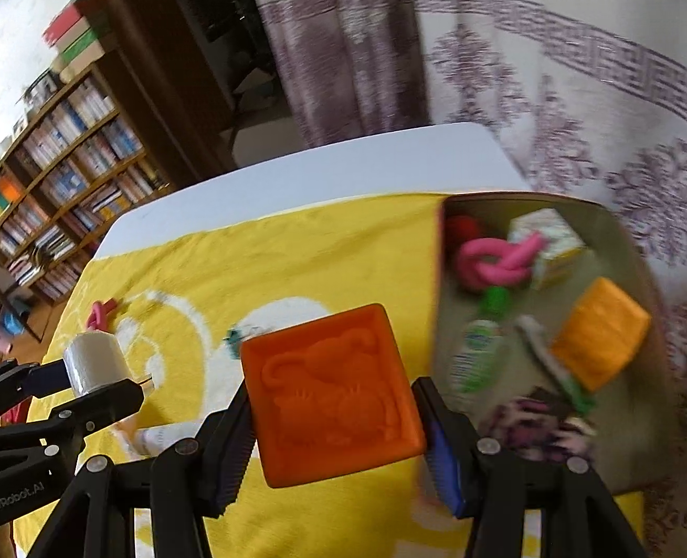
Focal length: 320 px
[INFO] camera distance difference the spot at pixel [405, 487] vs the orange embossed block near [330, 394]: 9.0 centimeters
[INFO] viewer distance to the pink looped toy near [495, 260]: 25.1 centimeters
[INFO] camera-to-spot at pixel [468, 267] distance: 25.4 centimeters
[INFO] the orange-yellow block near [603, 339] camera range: 15.8 centimeters
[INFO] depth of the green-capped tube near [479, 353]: 20.8 centimeters
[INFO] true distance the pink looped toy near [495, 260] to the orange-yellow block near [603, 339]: 11.5 centimeters
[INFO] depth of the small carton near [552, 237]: 22.7 centimeters
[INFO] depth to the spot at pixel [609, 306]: 16.7 centimeters
